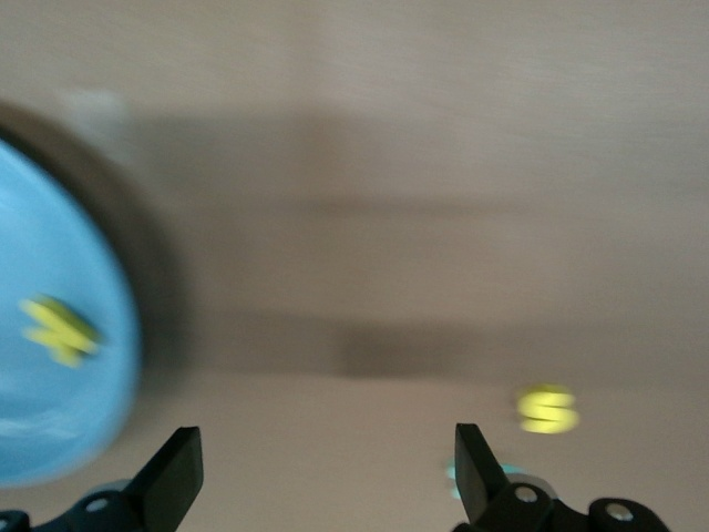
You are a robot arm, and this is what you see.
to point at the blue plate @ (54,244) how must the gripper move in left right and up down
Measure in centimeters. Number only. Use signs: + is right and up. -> (-13.1, 7.1)
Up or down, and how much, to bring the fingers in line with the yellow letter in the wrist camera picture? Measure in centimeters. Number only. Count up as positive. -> 2.9
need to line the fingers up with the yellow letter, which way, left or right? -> left
